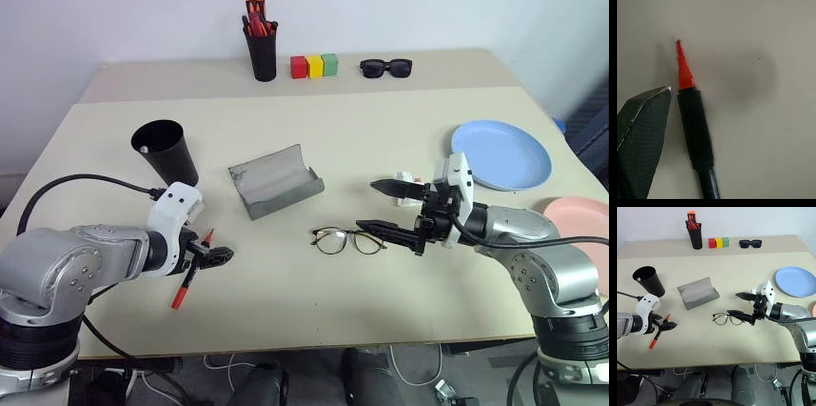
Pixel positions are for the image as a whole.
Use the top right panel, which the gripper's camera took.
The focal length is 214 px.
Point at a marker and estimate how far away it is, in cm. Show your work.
Pixel: (694, 123)
Edge pixels: (683, 125), (706, 120)
Size in the image = √((706 − 683)² + (125 − 120)²) = 24 px
Actual size ≈ 1.3 cm
Distance from the camera = focal length × actual size ÷ size in the image = 214 × 1.3 ÷ 24 = 11.6 cm
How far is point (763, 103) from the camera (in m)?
0.132
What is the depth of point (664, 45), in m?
0.127
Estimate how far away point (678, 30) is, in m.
0.129
